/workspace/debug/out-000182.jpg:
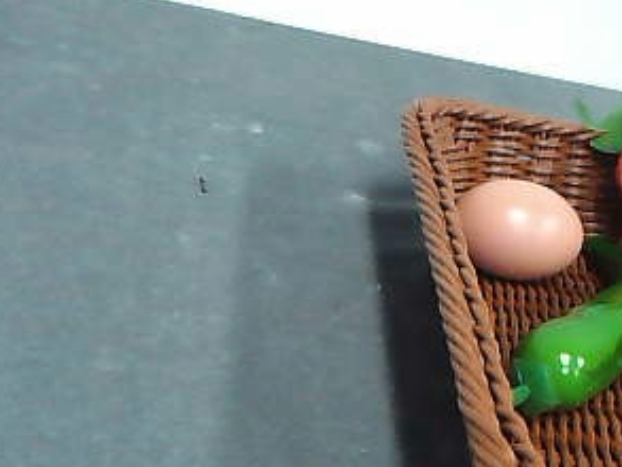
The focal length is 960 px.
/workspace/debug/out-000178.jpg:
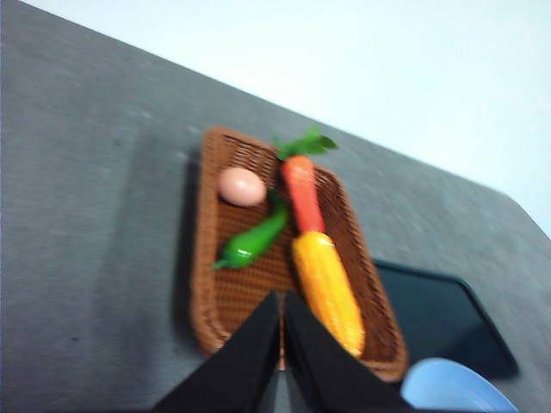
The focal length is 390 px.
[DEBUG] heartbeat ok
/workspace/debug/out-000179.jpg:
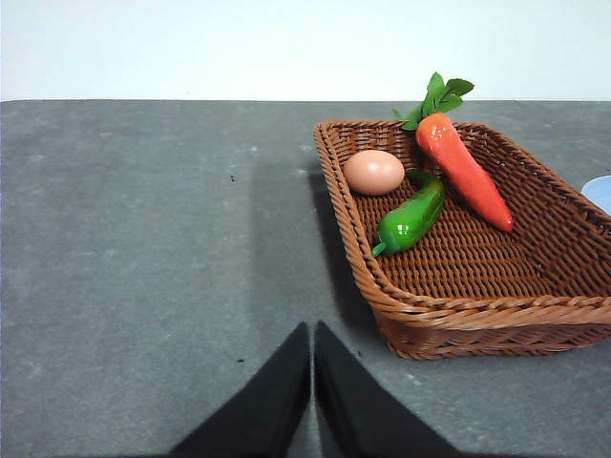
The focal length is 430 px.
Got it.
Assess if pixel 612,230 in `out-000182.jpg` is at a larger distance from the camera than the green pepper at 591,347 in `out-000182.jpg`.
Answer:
yes
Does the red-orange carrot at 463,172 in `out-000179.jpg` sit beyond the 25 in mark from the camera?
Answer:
no
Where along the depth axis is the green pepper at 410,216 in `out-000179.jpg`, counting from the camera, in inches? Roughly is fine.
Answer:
13
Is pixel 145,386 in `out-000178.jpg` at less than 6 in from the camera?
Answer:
no
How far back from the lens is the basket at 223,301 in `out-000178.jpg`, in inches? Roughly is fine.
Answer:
14
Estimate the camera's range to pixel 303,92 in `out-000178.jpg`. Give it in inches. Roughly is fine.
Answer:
30
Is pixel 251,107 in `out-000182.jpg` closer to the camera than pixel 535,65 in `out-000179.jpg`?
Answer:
yes
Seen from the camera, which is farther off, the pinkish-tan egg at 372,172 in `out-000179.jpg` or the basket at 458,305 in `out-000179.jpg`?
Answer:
pinkish-tan egg
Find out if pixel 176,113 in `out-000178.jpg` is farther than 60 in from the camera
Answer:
no
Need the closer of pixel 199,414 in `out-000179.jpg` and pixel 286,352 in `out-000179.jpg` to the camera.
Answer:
pixel 286,352 in `out-000179.jpg`
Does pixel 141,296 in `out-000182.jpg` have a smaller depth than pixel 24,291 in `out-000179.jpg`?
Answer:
no
